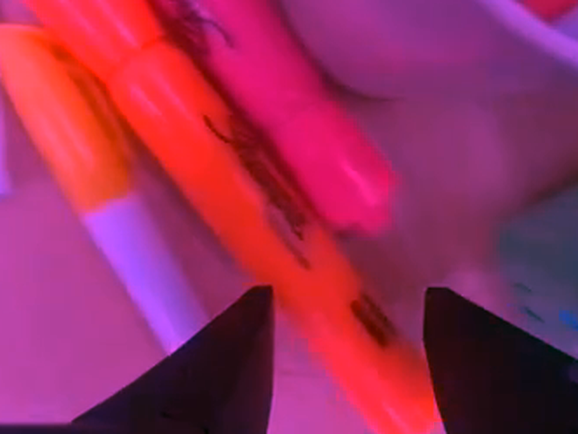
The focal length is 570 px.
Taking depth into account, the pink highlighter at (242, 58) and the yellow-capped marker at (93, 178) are 3.6 cm apart.
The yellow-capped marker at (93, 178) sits 10.5 cm from the camera.
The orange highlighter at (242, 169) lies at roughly 10.6 cm from the camera.
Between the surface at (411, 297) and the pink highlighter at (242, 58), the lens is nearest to the pink highlighter at (242, 58).
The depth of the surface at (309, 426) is 12.8 cm.
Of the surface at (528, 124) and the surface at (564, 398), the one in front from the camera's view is the surface at (564, 398).
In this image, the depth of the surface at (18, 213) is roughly 11.4 cm.
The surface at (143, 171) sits 11.7 cm from the camera.
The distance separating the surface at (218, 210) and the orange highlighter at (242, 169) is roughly 0.9 cm.
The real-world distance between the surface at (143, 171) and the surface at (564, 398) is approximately 8.7 cm.
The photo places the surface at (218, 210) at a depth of 10.7 cm.
